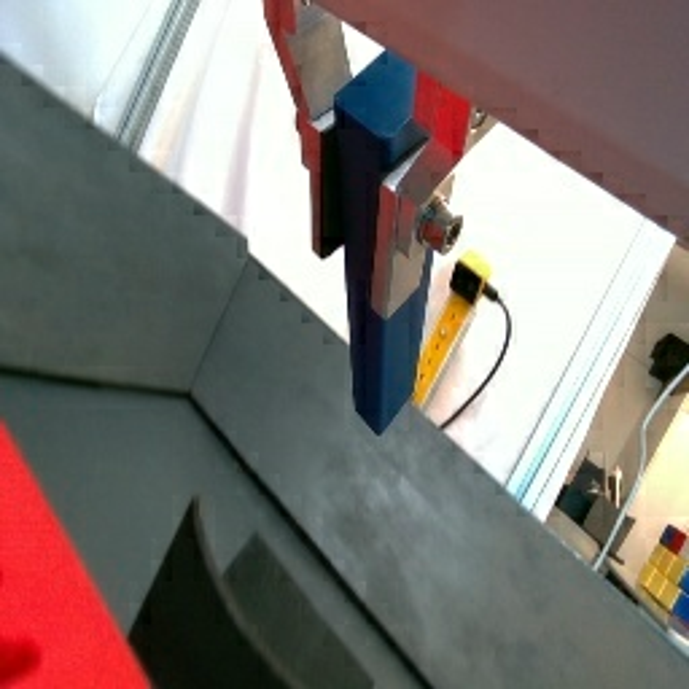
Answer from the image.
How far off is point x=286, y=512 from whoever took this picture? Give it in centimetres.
Around 46.2 cm.

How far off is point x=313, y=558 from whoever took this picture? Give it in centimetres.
Around 44.0 cm.

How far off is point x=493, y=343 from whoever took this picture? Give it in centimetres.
Around 63.0 cm.

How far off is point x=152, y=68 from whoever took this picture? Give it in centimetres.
Around 90.9 cm.

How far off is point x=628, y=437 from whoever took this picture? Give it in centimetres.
Around 406.2 cm.

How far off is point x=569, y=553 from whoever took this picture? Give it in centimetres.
Around 47.2 cm.

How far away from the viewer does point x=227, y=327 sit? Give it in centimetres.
Around 59.4 cm.

